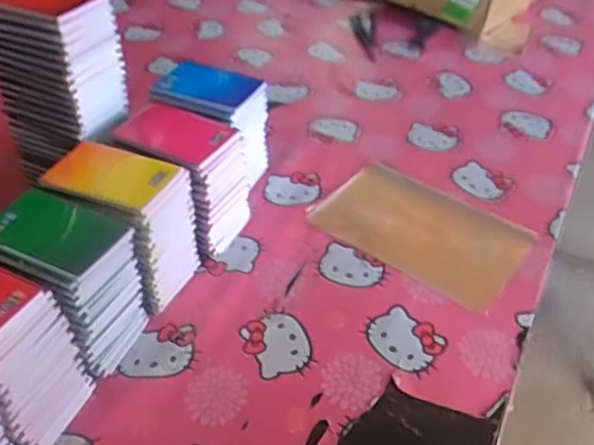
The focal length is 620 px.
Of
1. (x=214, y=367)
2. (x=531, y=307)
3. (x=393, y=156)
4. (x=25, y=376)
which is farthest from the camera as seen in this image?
(x=393, y=156)

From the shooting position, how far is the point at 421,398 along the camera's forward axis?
63.9 centimetres

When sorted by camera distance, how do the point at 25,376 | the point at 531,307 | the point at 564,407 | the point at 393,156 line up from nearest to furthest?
the point at 25,376, the point at 531,307, the point at 393,156, the point at 564,407

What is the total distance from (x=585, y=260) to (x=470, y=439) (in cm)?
166.1

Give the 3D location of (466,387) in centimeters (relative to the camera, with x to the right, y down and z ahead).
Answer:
(17.6, 17.2, 65.1)

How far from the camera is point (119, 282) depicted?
2.046 feet

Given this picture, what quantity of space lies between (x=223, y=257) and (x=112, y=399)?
0.755 feet

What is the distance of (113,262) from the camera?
604 millimetres

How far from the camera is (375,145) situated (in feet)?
3.33

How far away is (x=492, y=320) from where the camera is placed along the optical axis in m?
0.72

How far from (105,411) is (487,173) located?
2.077 ft

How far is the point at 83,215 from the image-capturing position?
2.004 ft

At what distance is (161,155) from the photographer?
27.40 inches

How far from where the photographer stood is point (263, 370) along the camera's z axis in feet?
2.16

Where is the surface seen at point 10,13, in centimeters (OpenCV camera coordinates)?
(-31.5, -22.9, 67.4)

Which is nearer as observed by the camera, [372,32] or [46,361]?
[46,361]

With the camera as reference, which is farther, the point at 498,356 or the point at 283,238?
the point at 283,238

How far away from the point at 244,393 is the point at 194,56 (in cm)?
78.8

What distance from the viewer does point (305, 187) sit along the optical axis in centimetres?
90.0

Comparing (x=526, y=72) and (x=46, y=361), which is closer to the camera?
(x=46, y=361)

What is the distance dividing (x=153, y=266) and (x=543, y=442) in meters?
1.32

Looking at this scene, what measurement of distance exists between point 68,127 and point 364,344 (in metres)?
0.44

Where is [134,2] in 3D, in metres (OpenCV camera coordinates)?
(-0.375, -0.508, 1.424)
